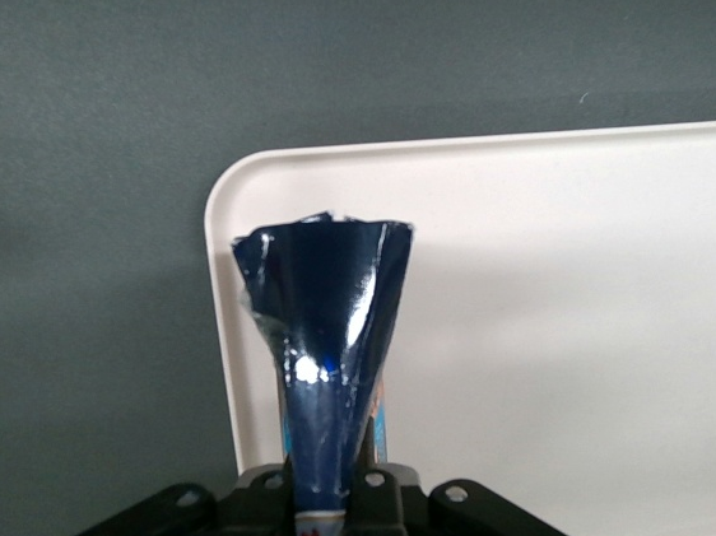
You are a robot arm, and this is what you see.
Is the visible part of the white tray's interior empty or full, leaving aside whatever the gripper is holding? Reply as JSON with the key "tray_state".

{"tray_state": "empty"}

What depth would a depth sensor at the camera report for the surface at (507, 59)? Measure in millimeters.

~237 millimetres

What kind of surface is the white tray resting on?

A dark grey surface

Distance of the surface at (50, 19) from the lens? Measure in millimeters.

~216 millimetres

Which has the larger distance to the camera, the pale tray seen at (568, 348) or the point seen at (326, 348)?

the pale tray

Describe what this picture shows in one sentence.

A black gripper holds a shiny dark blue wrapper or packet over a white tray with rounded corners, which lies on a dark grey surface.

